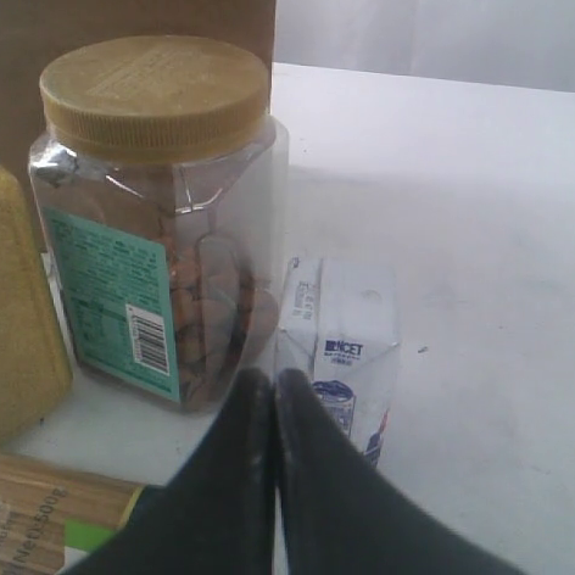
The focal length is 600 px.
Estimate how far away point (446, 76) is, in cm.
75.1
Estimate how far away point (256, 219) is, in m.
0.284
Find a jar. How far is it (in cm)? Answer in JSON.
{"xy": [157, 166], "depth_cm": 23.5}
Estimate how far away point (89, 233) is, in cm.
26.1
